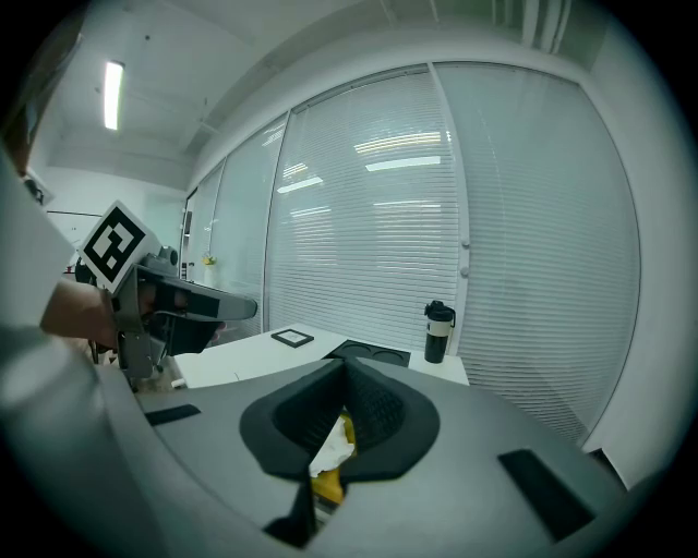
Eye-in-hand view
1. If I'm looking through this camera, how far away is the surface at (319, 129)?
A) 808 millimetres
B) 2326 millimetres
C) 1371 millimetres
A
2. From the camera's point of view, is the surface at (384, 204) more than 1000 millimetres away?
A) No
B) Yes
A
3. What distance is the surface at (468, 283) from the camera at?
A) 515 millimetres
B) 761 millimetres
A
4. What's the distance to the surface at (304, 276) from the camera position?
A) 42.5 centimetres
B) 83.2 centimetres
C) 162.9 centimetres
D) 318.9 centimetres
B
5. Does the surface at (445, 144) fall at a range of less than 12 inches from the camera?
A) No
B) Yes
A
